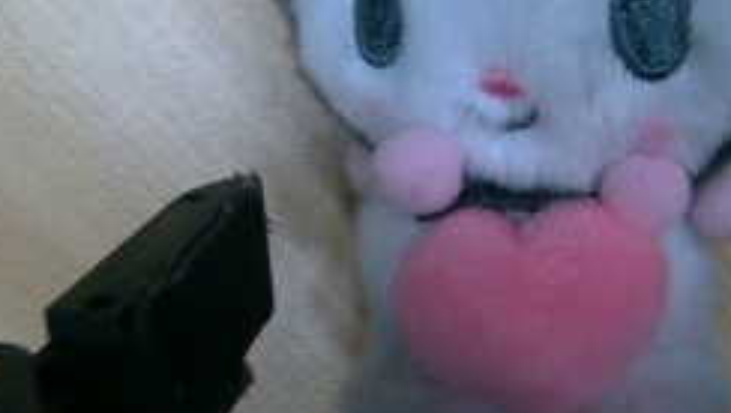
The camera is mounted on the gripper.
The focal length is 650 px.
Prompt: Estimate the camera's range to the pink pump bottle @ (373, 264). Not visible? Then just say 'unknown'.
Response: unknown

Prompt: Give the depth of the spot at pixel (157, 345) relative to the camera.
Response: 69 mm.

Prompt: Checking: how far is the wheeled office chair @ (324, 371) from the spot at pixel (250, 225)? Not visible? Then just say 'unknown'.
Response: unknown

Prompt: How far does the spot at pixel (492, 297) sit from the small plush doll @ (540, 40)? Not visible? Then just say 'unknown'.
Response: 28 mm.

